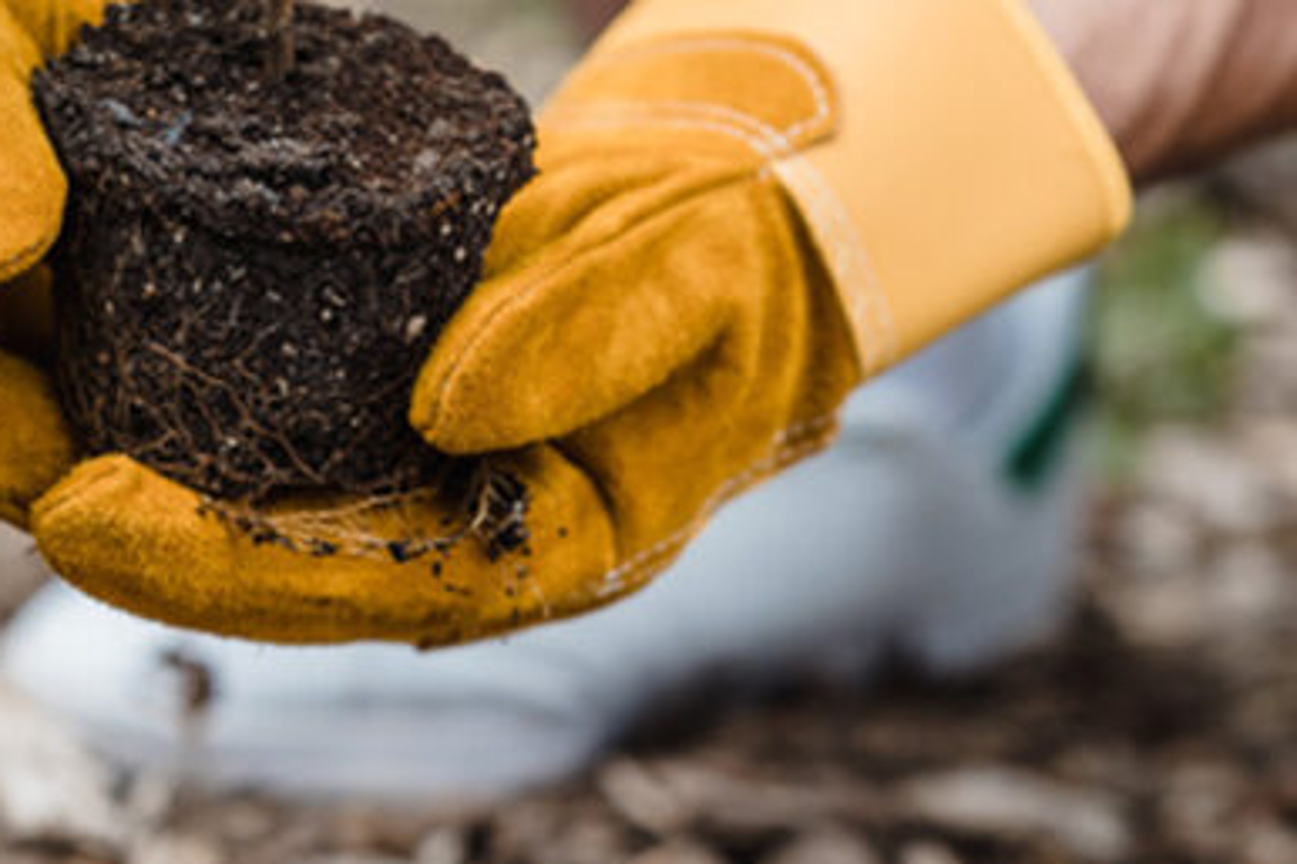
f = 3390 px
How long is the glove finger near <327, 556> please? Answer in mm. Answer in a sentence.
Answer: At full length, the glove finger near <327, 556> measures close to 108 millimeters.
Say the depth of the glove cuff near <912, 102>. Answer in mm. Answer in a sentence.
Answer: The distance from the camera to the glove cuff near <912, 102> comes out to 697 millimeters.
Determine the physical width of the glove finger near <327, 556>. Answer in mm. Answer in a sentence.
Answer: Side to side, the width of the glove finger near <327, 556> is about 25 millimeters.
